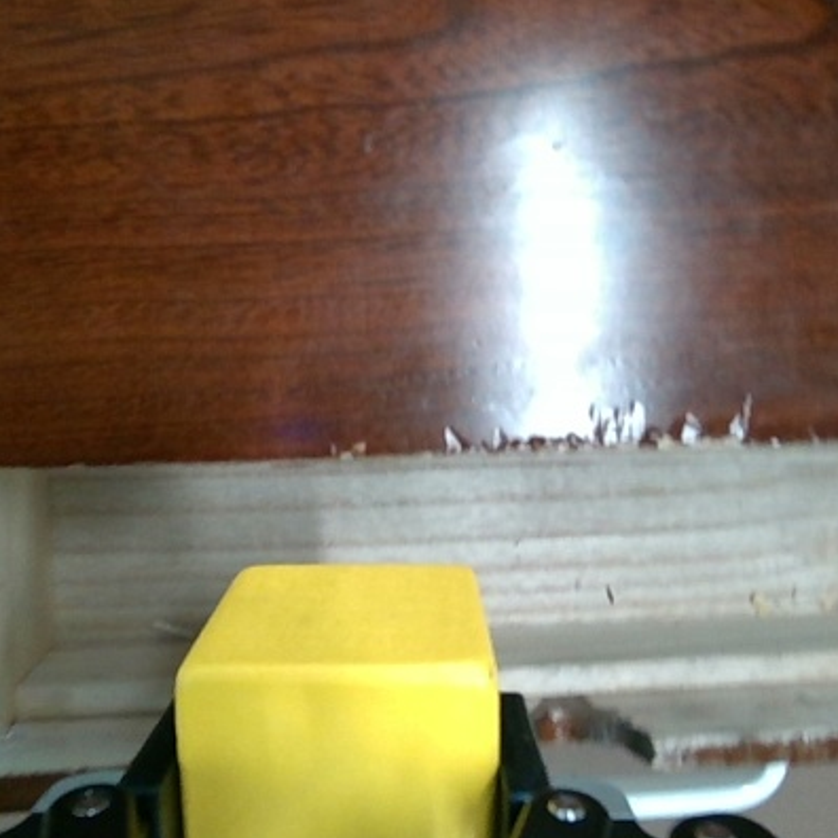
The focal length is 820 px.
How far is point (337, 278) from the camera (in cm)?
18.2
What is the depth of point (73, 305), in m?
0.18
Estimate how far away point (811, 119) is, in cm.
19.4
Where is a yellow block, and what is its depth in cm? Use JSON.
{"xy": [335, 695], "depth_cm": 12.6}
